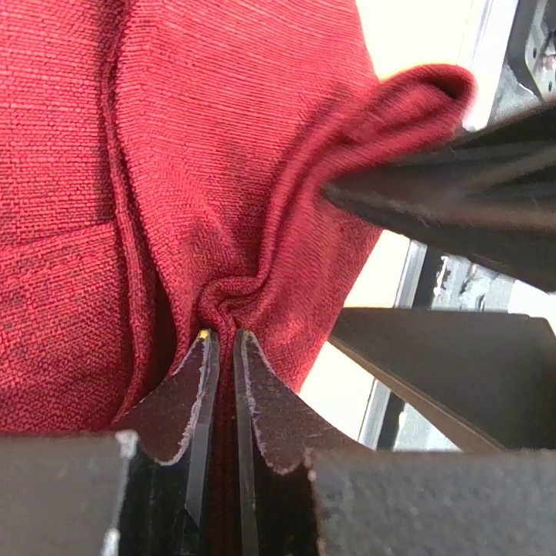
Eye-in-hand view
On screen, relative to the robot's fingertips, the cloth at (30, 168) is higher.
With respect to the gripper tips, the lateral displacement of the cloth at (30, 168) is 41 millimetres left.
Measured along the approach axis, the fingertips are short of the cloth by 5 millimetres.
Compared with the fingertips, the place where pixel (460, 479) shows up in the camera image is lower.
